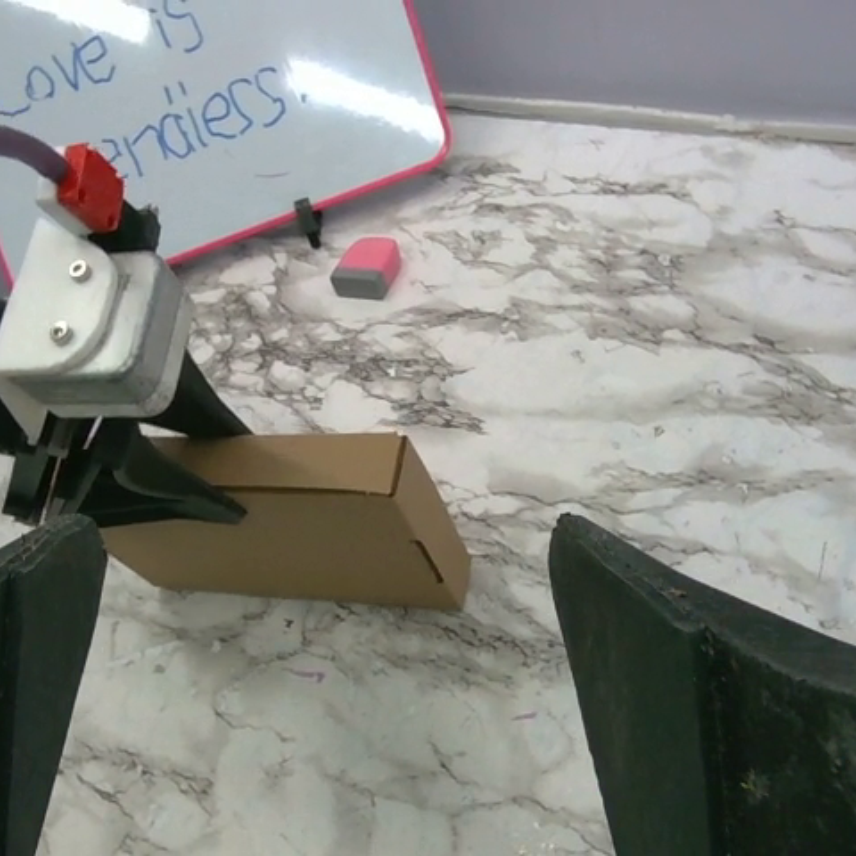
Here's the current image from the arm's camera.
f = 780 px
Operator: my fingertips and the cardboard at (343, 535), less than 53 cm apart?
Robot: Yes.
